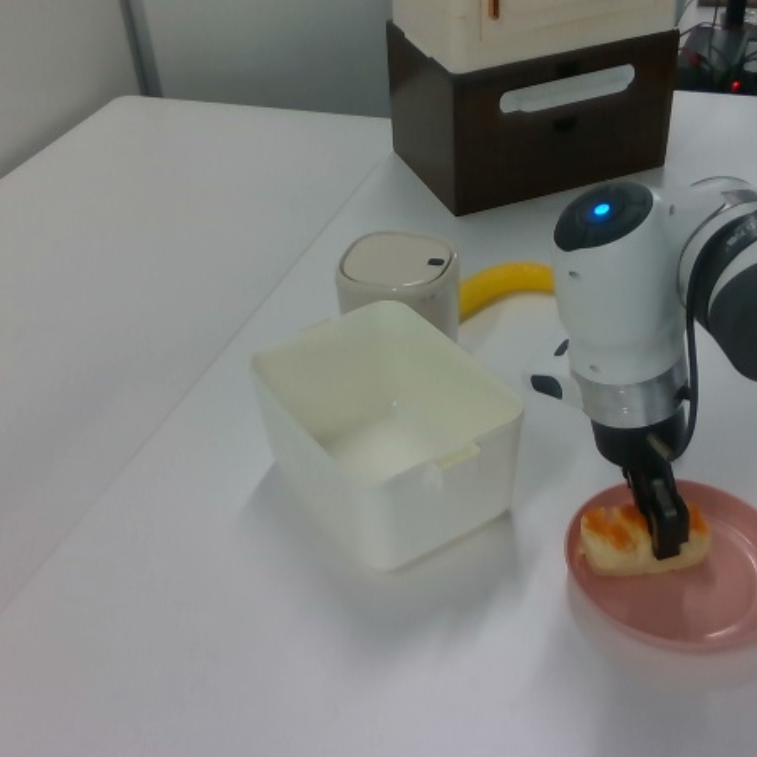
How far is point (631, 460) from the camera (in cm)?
81.9
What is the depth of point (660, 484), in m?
0.834
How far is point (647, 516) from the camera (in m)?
0.867
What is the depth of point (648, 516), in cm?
86.7
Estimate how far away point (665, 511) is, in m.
0.821
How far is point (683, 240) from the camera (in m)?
0.724
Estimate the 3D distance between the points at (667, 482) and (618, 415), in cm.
9.2
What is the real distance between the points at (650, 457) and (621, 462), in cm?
2.4
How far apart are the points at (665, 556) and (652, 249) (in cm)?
32.4
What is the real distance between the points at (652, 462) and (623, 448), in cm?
2.6
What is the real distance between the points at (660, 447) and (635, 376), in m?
0.088
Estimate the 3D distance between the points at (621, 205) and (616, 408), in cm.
16.2
